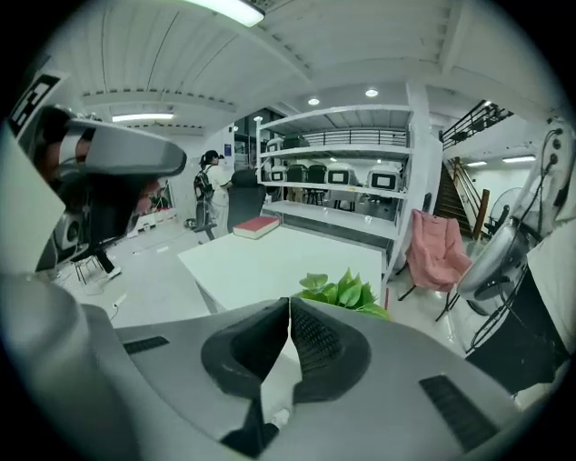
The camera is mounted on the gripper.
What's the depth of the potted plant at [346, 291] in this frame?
0.21 meters.
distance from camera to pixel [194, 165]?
3.44 meters.
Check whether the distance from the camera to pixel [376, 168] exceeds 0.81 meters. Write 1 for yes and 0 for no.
1
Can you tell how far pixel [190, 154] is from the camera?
3.51 meters.
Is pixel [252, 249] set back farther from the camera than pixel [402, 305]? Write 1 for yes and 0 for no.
0
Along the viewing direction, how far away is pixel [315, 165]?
1.71 meters.
